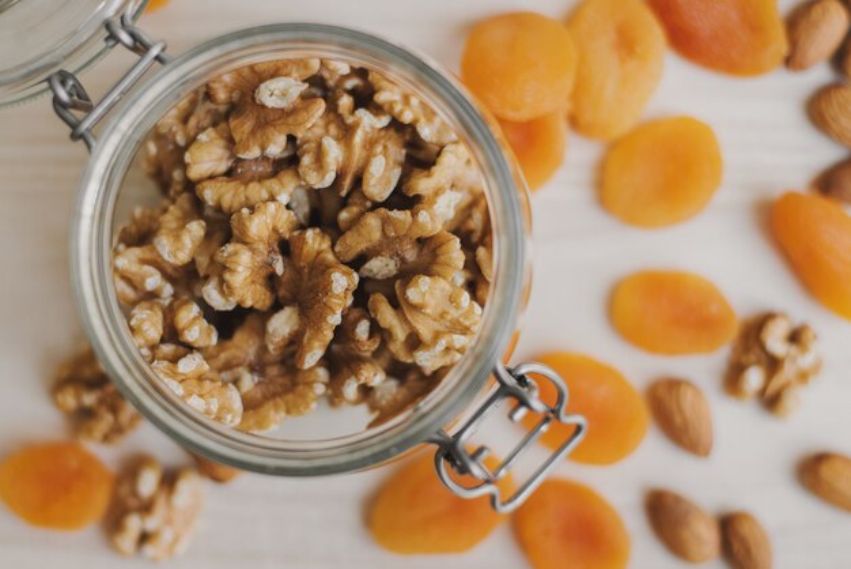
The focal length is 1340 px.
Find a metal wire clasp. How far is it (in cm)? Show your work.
Position in the image: (521, 407)
Endpoints: (456, 493), (563, 380)
Size in pixels = sqrt((563 - 456)**2 + (493 - 380)**2) = 156 px
Real size ~ 3.6 cm
Distance = focal length * real size / size in pixels = 1340 * 3.6 / 156 = 30.9 cm
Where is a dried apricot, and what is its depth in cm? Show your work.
Position in the image: (430, 512)
Endpoints: (370, 509), (503, 517)
Size in pixels = sqrt((503 - 370)**2 + (517 - 509)**2) = 133 px
Real size ~ 3.7 cm
Distance = focal length * real size / size in pixels = 1340 * 3.7 / 133 = 37.3 cm
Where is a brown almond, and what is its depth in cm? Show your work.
Position in the image: (684, 527)
Endpoints: (647, 494), (717, 556)
Size in pixels = sqrt((717 - 647)**2 + (556 - 494)**2) = 94 px
Real size ~ 2.6 cm
Distance = focal length * real size / size in pixels = 1340 * 2.6 / 94 = 37.1 cm
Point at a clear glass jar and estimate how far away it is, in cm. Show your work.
Position in the image: (354, 433)
Endpoints: (56, 98), (553, 462)
Size in pixels = sqrt((553 - 56)**2 + (462 - 98)**2) = 616 px
Real size ~ 13.9 cm
Distance = focal length * real size / size in pixels = 1340 * 13.9 / 616 = 30.2 cm
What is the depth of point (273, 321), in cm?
30.6
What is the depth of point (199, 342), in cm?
30.6
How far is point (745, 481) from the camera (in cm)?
37.9
